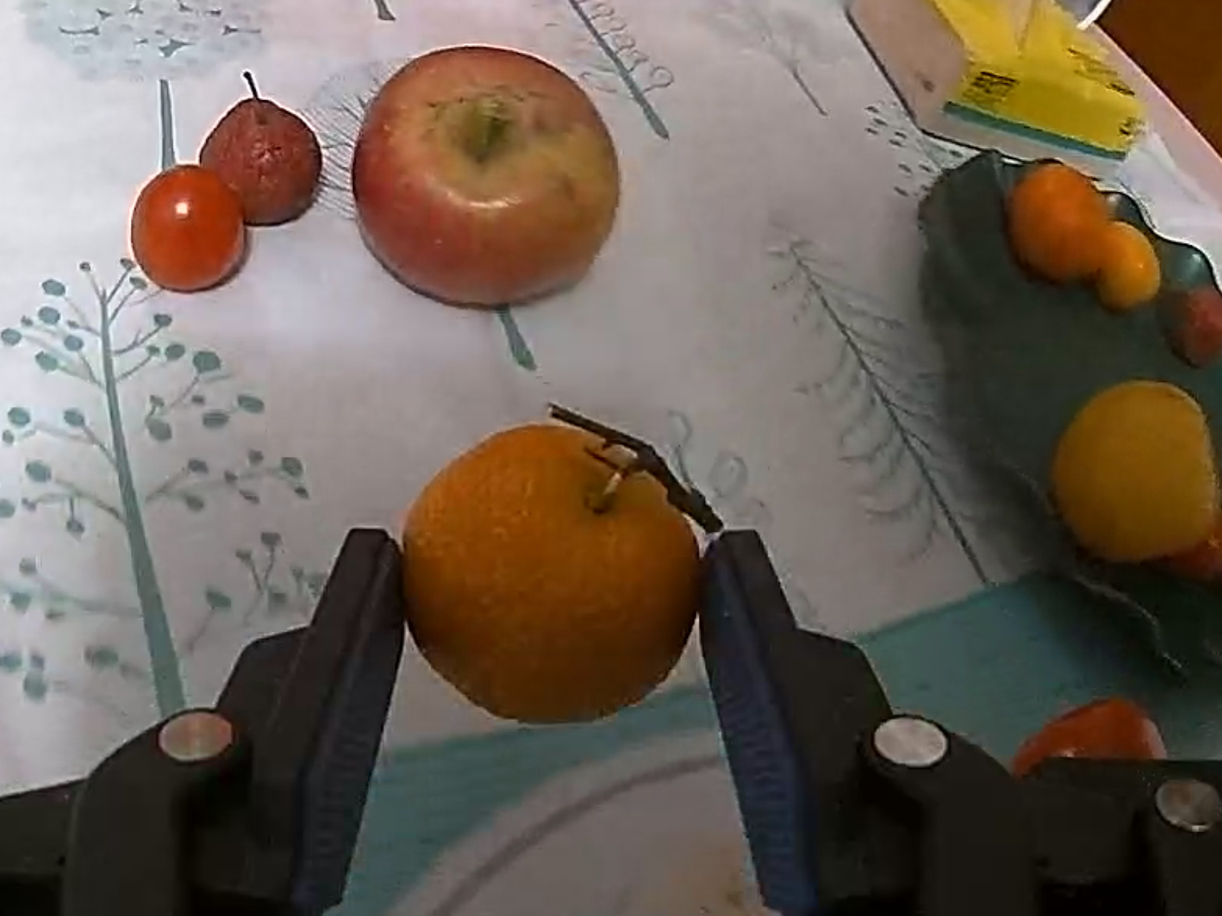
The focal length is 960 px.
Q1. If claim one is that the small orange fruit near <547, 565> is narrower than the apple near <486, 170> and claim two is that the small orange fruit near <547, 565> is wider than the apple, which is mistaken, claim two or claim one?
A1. claim two

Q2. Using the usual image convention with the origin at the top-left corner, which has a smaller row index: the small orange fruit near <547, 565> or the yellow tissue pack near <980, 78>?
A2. the yellow tissue pack

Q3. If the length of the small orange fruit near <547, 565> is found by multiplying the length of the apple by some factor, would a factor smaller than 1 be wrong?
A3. no

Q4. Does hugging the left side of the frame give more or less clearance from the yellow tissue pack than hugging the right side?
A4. more

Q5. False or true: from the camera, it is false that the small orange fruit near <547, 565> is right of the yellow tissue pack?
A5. true

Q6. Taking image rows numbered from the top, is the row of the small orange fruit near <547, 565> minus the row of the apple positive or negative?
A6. positive

